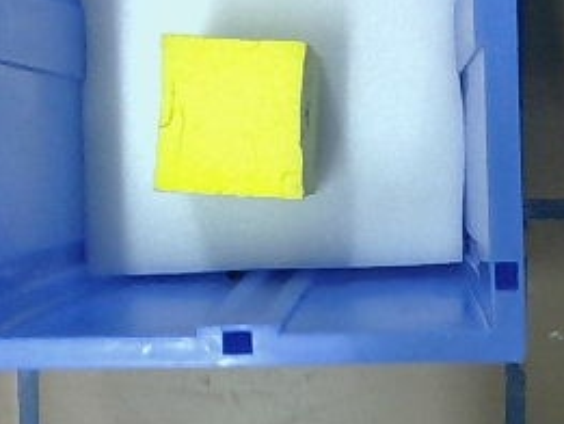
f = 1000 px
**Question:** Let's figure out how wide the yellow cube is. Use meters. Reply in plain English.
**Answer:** Approximately 0.059 m.

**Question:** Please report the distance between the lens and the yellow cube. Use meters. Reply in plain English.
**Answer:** About 0.395 m.

